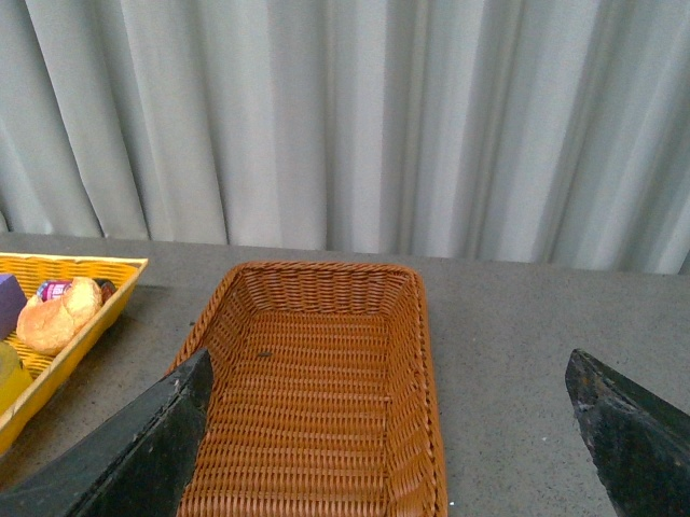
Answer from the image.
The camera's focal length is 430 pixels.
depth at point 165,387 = 3.2 inches
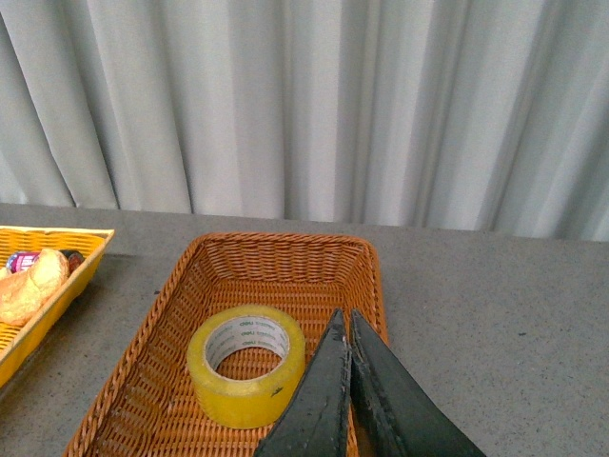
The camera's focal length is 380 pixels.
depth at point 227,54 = 20.9 inches
